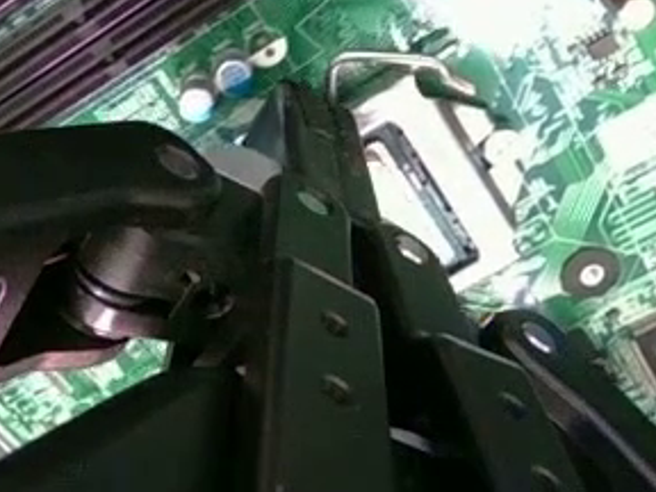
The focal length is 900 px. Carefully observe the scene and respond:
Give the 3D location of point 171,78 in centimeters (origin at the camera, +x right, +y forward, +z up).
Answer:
(-2.8, 16.1, 3.0)

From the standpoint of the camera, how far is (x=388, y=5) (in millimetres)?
158

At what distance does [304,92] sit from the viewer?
157 millimetres

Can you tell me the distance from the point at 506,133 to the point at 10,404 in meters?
0.119

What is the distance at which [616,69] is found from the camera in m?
0.168

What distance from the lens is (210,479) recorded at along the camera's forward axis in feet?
0.251

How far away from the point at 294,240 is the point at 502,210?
79mm

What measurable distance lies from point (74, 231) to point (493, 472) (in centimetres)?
5.1

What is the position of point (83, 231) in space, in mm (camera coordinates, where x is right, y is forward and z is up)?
(-28, 100, 2)

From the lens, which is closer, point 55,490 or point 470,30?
point 55,490

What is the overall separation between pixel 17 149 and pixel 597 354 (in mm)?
142

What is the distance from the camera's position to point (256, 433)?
0.077 m

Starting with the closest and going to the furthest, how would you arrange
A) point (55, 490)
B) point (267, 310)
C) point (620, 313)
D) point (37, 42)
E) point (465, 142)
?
1. point (55, 490)
2. point (267, 310)
3. point (37, 42)
4. point (465, 142)
5. point (620, 313)

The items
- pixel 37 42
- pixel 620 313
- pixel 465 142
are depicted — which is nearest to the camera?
pixel 37 42

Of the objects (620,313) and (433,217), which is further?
(620,313)

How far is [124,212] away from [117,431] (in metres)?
0.034

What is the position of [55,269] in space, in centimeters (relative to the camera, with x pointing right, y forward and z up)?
(-3.4, 11.0, -0.3)

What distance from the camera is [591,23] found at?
16.3cm

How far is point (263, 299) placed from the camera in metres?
0.097

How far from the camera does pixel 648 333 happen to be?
0.198m

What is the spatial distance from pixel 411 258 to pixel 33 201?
2.18 inches

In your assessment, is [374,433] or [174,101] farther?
[174,101]

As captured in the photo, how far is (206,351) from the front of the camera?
0.106 meters
